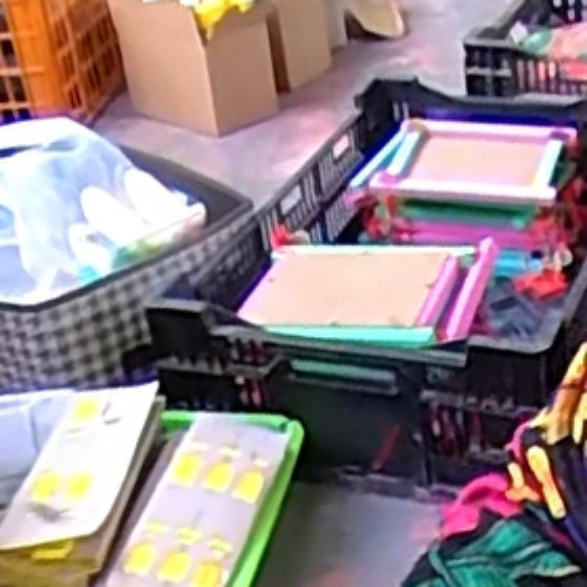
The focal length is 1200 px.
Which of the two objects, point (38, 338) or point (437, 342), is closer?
point (437, 342)

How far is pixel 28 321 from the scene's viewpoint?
3.974ft

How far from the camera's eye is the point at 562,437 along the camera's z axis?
32.8 cm

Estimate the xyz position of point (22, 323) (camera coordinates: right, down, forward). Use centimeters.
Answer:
(-26.6, 2.9, 121.3)

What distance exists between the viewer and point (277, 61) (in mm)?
2054

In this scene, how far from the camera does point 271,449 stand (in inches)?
43.24

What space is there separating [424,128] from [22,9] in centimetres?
83.6

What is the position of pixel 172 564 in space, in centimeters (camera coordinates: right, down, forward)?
(-9.5, 21.5, 98.0)

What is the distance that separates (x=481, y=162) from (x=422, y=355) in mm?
463

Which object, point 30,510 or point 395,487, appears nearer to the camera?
point 30,510

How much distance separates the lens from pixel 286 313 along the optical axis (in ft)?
3.917

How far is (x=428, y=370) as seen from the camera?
1.081 m

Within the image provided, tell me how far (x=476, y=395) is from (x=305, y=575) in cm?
22.7

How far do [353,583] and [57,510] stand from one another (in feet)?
0.896

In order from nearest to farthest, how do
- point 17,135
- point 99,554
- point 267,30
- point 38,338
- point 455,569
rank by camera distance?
point 455,569, point 99,554, point 38,338, point 17,135, point 267,30

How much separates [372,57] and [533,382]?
4.528 ft

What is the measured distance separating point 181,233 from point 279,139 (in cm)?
66.5

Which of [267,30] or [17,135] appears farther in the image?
[267,30]

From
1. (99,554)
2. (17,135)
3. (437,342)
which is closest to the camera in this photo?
(99,554)

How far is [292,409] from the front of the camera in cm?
117.3

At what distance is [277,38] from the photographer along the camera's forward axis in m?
2.036

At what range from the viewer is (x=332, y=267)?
1.229 m

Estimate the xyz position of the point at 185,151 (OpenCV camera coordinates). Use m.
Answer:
(-0.180, -0.238, 2.018)
